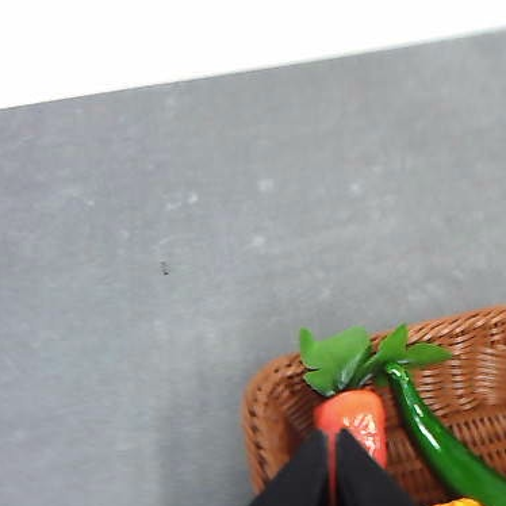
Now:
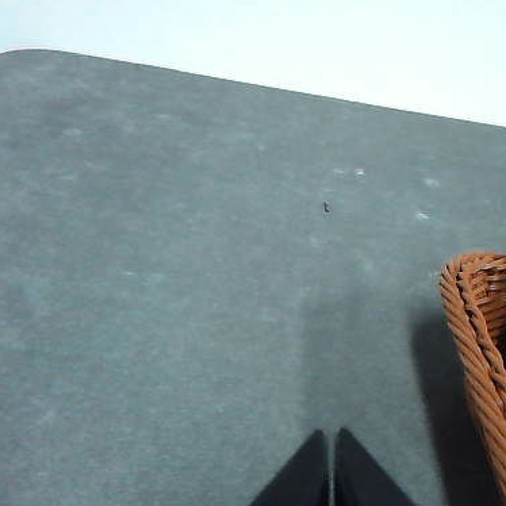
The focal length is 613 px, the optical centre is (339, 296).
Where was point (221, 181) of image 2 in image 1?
[57, 275]
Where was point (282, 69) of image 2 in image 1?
[90, 76]
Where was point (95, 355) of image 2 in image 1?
out of view
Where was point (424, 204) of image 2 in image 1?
[260, 223]
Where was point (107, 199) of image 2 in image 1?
out of view
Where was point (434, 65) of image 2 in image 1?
[243, 21]
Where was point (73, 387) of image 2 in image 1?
out of view
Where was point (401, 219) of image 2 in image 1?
[238, 255]
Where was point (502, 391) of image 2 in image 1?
out of view
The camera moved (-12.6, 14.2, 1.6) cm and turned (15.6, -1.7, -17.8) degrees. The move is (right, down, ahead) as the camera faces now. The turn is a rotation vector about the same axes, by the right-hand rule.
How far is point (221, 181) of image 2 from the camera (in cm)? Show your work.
Match in image 1: (57, 275)
Lens distortion: small
Corrected for the turn = (57, 275) rotated by (-15.6, 1.7, 17.8) degrees = (70, 357)
Shift in y = 357 - 181 = 176 px
Pixels from centre = 357 - 296 = 61 px
Depth = (focal length * move down - pixels from centre * move ahead) / shift = (613 * 14.2 - 61 * 1.6) / 176 = (8704.6 - 97.6) / 176 = 8607 / 176 = 48.9 cm
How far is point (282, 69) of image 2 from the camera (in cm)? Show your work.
Match in image 1: (90, 76)
Lens distortion: small
Corrected for the turn = (90, 76) rotated by (-15.6, 1.7, 17.8) degrees = (175, 194)
Shift in y = 194 - 69 = 125 px
Pixels from centre = 194 - 296 = -102 px
Depth = (focal length * move down - pixels from centre * move ahead) / shift = (613 * 14.2 - (-102) * 1.6) / 125 = (8704.6 - (-163.2)) / 125 = 8867.8 / 125 = 70.9 cm
